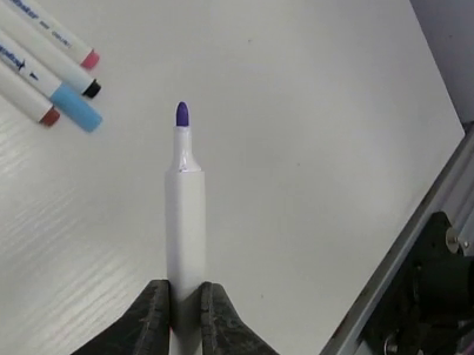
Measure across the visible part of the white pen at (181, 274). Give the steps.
Real size ≈ 1.1 cm
Endpoints: (167, 275), (205, 274)
Size in the image = √((205 − 167)² + (275 − 274)²) = 38 px
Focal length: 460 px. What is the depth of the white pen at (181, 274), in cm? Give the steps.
Depth = focal length × real size ÷ size in the image = 460 × 1.1 ÷ 38 = 13.3 cm
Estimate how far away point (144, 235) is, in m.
0.293
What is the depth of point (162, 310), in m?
0.120
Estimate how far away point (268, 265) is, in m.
0.356
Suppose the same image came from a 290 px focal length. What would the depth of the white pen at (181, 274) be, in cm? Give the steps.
Depth = focal length × real size ÷ size in the image = 290 × 1.1 ÷ 38 = 8.4 cm
